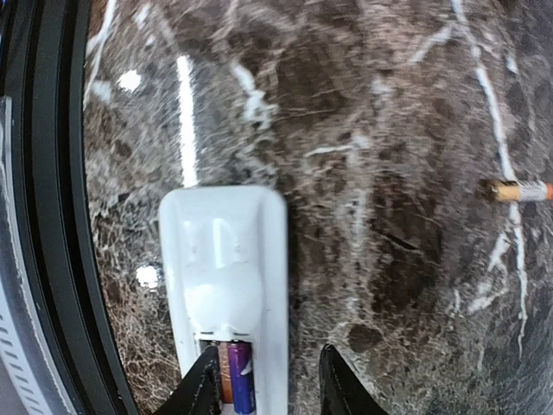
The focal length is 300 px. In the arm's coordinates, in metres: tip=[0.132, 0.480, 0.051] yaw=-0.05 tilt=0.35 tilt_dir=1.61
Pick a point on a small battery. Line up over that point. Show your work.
Small battery: at (240, 362)
Spot straight below the gripper: (271, 337)
Error right in the image ~ -0.012 m
Error up in the image ~ -0.011 m
Image right, in the arm's axes = (cos(yaw), sin(yaw)) = (cos(-0.05), sin(-0.05)) = (0.999, -0.050)
Image up, in the arm's axes = (-sin(yaw), cos(yaw)) = (0.050, 0.999)
Move = error right * image right + error up * image up = -0.012 * (0.999, -0.050) + (-0.011) * (0.050, 0.999) = (-0.013, -0.010) m
New position = tip + move = (0.132, 0.480) + (-0.013, -0.010) = (0.119, 0.470) m
Length of the move = sqrt((-0.013)**2 + (-0.010)**2) = 0.016 m
Lined up to begin with (within 0.02 m)? 0.016 < 0.02, so yes
